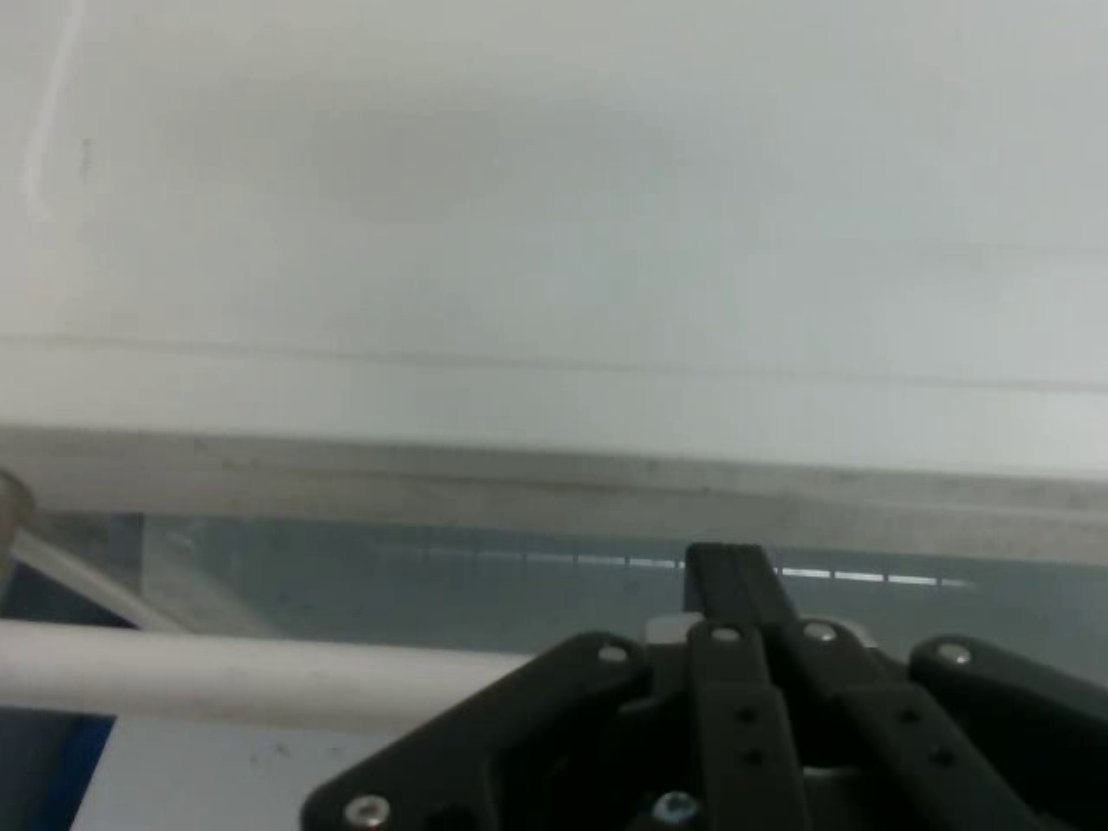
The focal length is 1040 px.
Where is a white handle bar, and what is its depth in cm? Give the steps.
Position in the image: (260, 672)
Endpoints: (259, 724), (264, 641)
Size in the image = sqrt((264 - 259)^2 + (724 - 641)^2) = 83 px
Actual size ≈ 1.7 cm
Distance = focal length * actual size / size in the image = 1040 * 1.7 / 83 = 21.3 cm
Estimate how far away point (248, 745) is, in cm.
49.6
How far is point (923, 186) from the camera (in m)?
0.245
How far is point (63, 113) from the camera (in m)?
0.264
